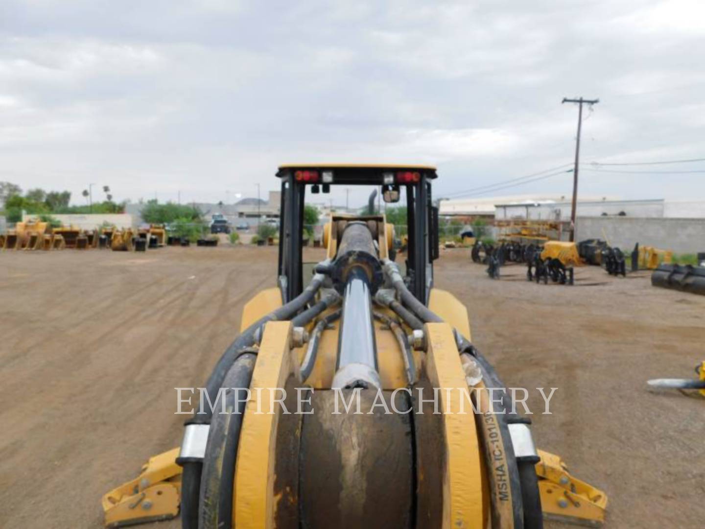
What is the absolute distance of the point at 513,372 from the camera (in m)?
6.87

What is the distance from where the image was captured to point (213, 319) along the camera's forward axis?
34.3 feet

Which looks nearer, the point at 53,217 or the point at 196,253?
the point at 196,253

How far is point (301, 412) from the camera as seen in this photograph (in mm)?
2186

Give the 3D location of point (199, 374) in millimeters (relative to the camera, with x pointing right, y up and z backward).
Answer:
(-1781, -1285, -6859)

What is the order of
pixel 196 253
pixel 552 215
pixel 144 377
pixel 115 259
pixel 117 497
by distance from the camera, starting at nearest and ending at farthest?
pixel 117 497 → pixel 144 377 → pixel 115 259 → pixel 196 253 → pixel 552 215

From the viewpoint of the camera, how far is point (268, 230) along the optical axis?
36.5m

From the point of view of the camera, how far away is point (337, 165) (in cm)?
445

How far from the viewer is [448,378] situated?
2.07 metres

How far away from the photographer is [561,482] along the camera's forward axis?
3643mm

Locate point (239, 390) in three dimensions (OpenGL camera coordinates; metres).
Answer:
(-0.40, -0.44, -2.07)

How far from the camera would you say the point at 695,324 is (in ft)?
33.5

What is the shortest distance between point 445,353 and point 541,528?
0.70 m

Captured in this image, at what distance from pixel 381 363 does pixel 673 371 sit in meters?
5.41

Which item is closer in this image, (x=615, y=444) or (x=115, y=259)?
(x=615, y=444)

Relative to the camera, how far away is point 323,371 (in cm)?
324

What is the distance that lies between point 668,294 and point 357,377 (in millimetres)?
13824

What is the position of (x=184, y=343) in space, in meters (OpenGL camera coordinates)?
(-2.43, -1.14, -8.51)

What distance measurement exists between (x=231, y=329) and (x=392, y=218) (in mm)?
30894

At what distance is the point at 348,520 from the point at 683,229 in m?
28.3

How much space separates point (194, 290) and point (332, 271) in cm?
1069

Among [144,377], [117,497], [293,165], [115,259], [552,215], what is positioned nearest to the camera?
[117,497]

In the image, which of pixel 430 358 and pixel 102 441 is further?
pixel 102 441
